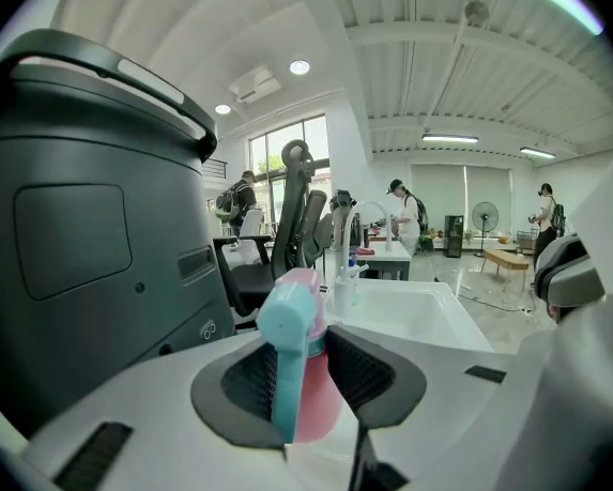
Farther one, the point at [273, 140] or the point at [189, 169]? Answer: point at [273, 140]
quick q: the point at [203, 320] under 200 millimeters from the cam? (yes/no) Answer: No
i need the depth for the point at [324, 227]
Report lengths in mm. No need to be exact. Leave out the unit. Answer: 1687
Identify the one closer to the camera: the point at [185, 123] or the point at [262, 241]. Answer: point at [185, 123]
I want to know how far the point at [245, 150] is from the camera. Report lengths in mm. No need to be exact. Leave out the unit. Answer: 5414
